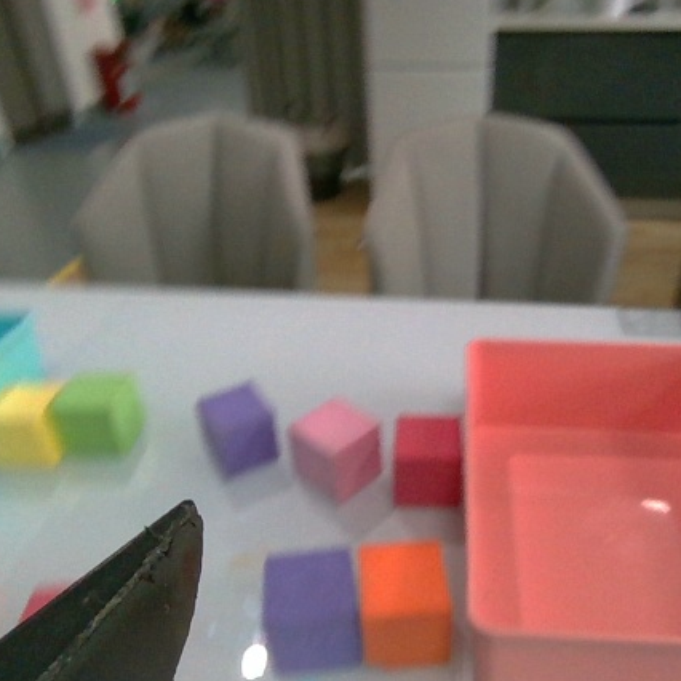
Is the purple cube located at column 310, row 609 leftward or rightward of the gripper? left
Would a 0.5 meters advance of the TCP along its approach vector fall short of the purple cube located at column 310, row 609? Nope.
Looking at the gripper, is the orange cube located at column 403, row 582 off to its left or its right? left
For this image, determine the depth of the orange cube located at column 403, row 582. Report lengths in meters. 0.422
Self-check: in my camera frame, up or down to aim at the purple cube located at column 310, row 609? down
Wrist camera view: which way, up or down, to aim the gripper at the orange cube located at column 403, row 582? down
